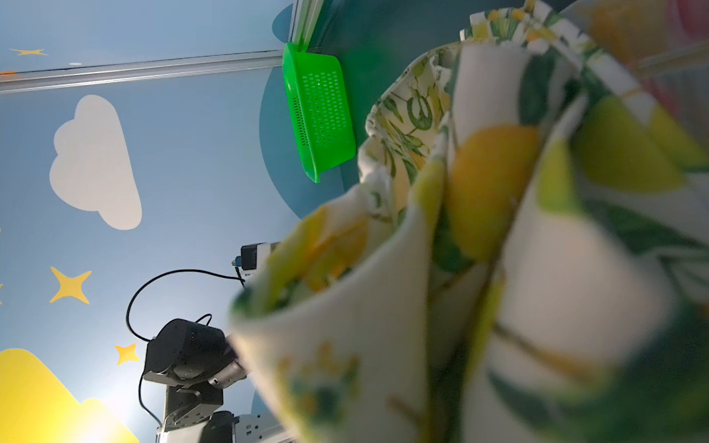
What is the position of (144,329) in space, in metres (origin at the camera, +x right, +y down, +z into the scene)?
(-0.509, 0.243, 0.941)

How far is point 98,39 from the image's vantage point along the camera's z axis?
2.210 feet

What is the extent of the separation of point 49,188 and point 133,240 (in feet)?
0.610

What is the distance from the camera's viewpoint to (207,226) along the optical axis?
0.941 m

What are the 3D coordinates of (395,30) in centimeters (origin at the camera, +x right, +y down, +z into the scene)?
(4.7, -20.5, 36.8)

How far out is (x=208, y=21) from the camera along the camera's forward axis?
2.142 ft

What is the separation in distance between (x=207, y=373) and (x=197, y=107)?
637mm

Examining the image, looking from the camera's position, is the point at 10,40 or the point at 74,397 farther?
the point at 74,397

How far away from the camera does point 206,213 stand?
93.3 centimetres

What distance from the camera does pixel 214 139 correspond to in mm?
904

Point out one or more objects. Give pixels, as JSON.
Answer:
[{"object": "bunched lemon cloth", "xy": [548, 266]}]

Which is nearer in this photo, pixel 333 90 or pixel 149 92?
pixel 333 90

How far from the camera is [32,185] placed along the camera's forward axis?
82.8 cm

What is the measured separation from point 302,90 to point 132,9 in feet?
0.925

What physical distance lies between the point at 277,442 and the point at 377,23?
2.287 ft

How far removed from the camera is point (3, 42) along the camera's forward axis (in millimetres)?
638

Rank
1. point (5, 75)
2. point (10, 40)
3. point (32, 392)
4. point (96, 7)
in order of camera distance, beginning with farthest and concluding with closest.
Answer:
point (32, 392) > point (5, 75) > point (10, 40) > point (96, 7)

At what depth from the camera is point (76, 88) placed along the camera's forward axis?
2.669 ft
